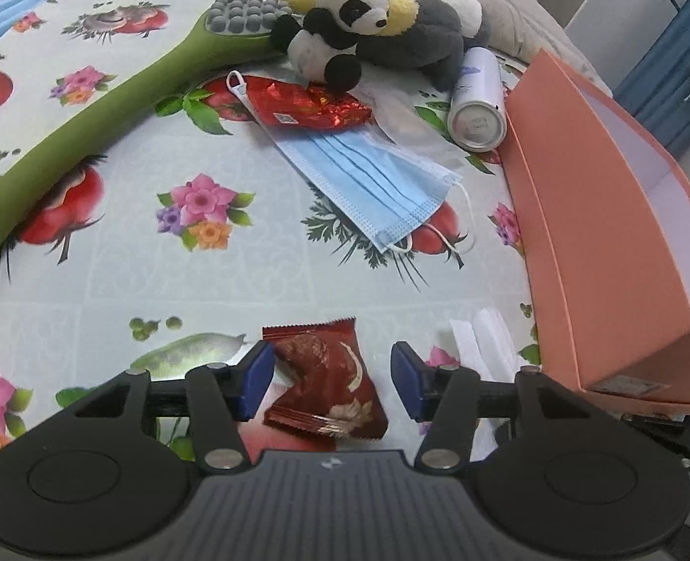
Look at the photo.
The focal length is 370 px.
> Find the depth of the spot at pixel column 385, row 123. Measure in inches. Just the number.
11.0
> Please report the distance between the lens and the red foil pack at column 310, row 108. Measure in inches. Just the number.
10.4
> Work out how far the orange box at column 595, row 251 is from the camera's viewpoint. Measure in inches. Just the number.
8.1
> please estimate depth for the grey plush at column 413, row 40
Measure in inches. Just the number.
11.3
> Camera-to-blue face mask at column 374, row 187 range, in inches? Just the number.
9.9
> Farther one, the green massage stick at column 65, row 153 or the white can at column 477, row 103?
white can
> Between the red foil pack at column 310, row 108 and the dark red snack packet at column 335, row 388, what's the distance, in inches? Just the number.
8.4
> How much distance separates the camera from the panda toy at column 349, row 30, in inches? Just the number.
9.2
